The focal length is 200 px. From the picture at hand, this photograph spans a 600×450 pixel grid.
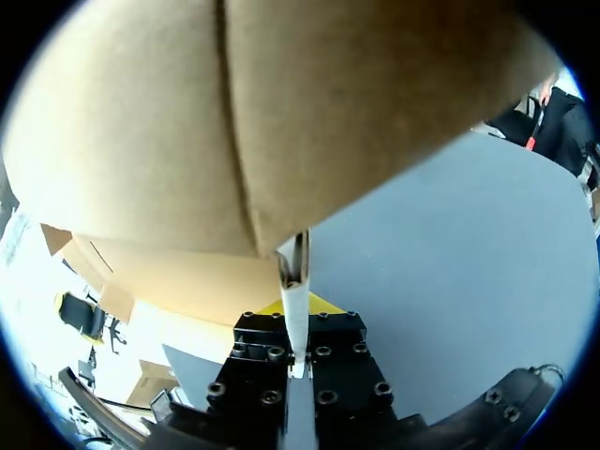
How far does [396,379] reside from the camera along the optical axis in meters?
0.128

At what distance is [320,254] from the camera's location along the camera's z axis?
25.5 centimetres

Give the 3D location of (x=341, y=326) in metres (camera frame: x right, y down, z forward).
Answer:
(0.017, 0.044, 0.077)

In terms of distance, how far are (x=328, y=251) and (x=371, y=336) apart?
121 mm

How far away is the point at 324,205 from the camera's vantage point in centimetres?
4.8

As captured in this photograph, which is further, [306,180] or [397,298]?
[397,298]

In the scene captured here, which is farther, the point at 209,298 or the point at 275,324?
the point at 209,298

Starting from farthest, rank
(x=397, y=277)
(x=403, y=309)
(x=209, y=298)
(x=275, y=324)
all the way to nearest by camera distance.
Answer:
(x=397, y=277)
(x=403, y=309)
(x=209, y=298)
(x=275, y=324)

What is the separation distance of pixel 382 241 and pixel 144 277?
0.837ft

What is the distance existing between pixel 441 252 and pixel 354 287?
110 mm

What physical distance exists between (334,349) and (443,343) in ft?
0.508

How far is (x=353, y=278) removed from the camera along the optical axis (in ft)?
0.707

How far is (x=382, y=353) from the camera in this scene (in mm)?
152

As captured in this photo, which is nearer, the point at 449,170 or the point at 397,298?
the point at 397,298

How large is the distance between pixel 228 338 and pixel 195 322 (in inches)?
1.37

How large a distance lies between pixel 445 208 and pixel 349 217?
0.140 meters

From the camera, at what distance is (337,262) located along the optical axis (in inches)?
9.39

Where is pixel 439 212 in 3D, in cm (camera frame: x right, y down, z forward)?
(18.1, -1.7, 21.5)

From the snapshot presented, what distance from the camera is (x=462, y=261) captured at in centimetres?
16.6

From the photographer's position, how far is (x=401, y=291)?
7.19 inches

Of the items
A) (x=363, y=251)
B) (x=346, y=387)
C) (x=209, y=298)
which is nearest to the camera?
(x=346, y=387)

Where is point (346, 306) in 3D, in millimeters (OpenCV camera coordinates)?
(49, 88, 200)

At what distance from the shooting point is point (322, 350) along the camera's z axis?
6.4 cm
